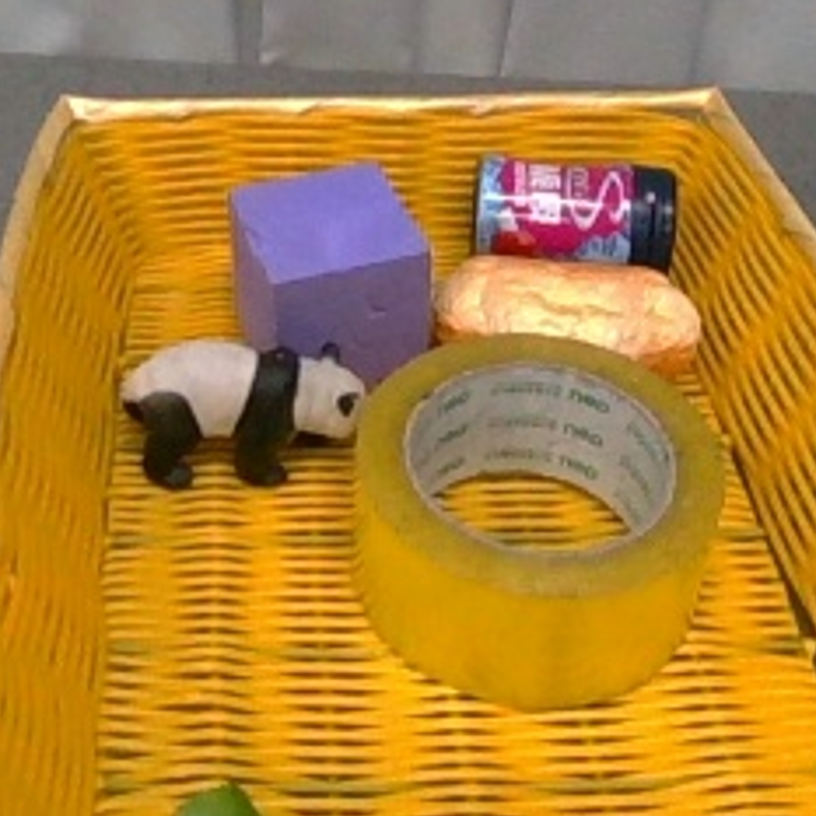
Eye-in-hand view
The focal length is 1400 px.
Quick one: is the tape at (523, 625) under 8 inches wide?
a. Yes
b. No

a

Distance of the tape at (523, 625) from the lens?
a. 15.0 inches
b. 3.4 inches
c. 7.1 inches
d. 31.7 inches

a

